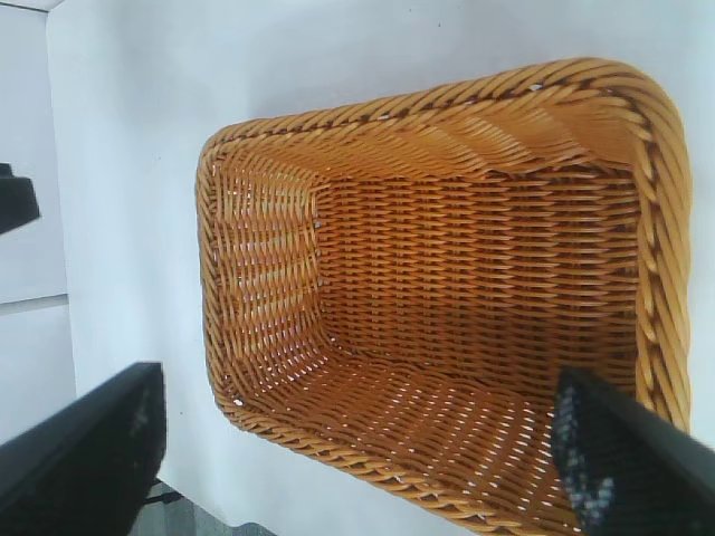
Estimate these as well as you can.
Do you think the point at [105, 262] or the point at [293, 149] is closer to the camera?
=> the point at [293, 149]
Verify: the point at [562, 455] has smaller depth from the camera than the point at [359, 147]. Answer yes or no.
=> yes
How far off is the point at [418, 316] from whoever took this picture? I need it in mm.
=> 355 millimeters
